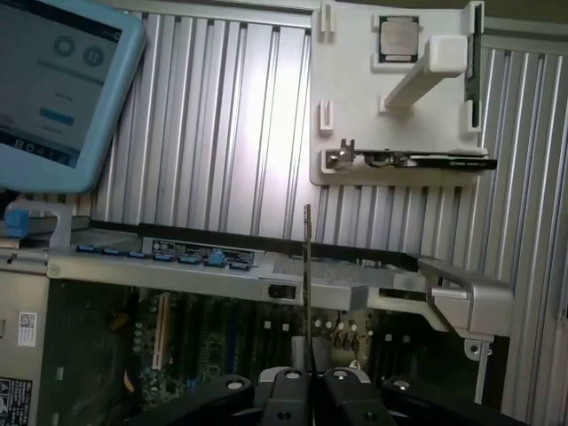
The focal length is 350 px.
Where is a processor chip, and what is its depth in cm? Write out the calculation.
Location: (398, 40)
Edge pixels: (378, 39), (418, 39)
Size in the image = 418 − 378 = 40 px
Physical size ≈ 4.5 cm
Depth = focal length × physical size / size in the image = 350 × 4.5 / 40 = 39.4 cm
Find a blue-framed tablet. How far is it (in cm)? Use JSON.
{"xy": [52, 89], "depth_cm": 39.0}
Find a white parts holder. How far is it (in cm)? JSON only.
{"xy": [355, 106], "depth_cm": 40.9}
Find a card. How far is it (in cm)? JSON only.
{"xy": [417, 161], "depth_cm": 34.0}
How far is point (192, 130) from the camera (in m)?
0.42
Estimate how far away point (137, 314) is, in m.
0.41
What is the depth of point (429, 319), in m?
0.27
